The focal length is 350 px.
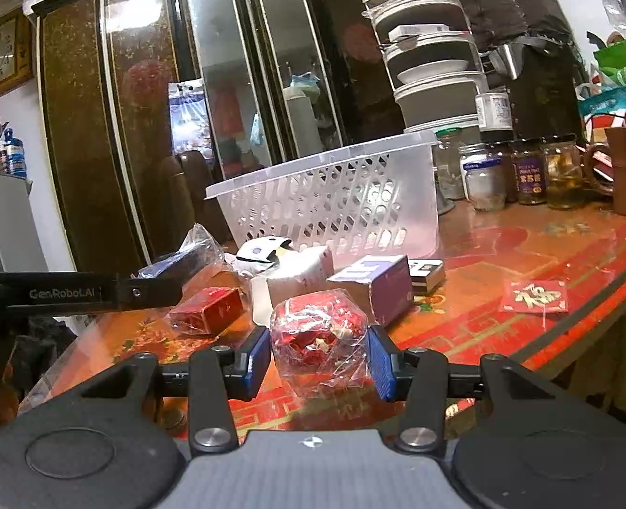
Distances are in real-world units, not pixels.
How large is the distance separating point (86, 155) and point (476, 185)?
4.449 feet

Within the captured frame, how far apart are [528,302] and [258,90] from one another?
1396 millimetres

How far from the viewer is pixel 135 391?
69 mm

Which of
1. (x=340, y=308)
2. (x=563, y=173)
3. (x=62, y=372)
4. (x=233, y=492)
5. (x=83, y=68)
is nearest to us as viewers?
(x=233, y=492)

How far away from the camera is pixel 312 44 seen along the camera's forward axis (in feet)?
4.461

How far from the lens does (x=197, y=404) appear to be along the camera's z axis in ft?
0.223

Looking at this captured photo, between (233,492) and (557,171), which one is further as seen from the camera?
(557,171)

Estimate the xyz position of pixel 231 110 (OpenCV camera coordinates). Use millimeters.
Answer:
(-333, -583, 1311)

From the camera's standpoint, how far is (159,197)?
4.181ft

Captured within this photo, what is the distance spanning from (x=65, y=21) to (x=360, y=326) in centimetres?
172.9

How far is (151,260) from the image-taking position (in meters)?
1.307

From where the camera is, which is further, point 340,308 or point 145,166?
point 145,166

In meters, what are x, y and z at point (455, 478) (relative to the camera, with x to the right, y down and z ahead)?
(0.023, 0.037, 0.045)

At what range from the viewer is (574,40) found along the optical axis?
869 millimetres

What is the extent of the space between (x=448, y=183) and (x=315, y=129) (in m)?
0.912

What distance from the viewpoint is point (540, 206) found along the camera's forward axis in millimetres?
448

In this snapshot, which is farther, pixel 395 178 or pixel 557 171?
pixel 557 171

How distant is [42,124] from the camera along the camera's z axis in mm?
1054

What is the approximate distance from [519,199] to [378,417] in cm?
47.6

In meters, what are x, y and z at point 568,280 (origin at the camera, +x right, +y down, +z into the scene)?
(0.201, 0.021, 0.222)

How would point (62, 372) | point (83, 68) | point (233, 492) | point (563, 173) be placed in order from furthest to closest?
1. point (83, 68)
2. point (563, 173)
3. point (62, 372)
4. point (233, 492)

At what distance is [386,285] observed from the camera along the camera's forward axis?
23.6cm

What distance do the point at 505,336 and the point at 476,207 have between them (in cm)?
38.5
